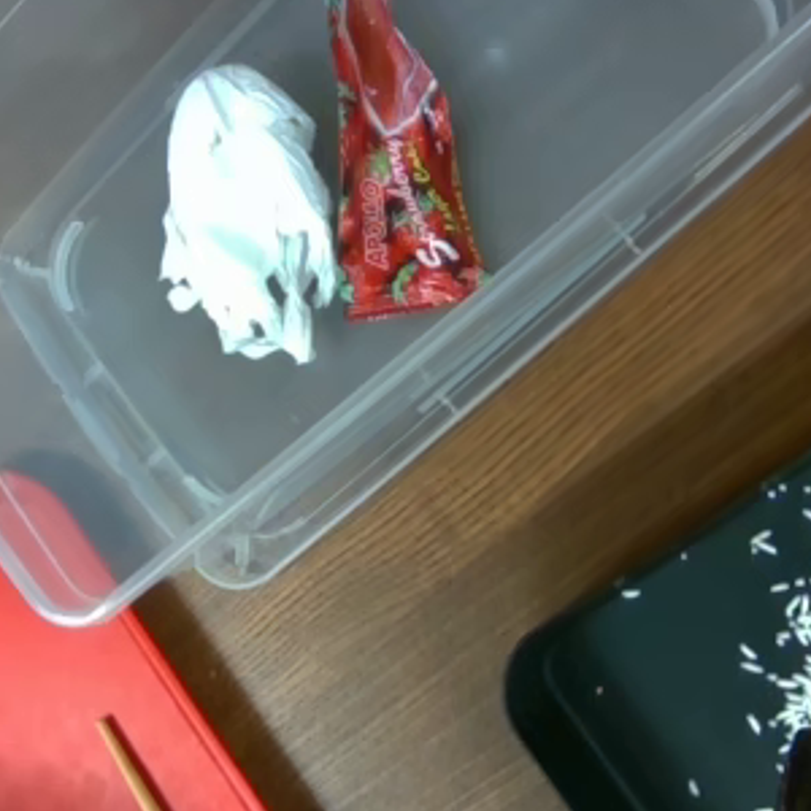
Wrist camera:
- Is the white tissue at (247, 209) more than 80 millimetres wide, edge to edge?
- no
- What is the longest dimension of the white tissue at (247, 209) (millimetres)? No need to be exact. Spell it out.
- one hundred one millimetres
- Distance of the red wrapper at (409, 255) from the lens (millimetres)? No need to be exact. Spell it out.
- three hundred eleven millimetres
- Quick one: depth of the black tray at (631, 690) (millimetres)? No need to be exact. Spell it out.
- three hundred five millimetres
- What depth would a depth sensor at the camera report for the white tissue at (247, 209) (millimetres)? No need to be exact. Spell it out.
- three hundred nineteen millimetres
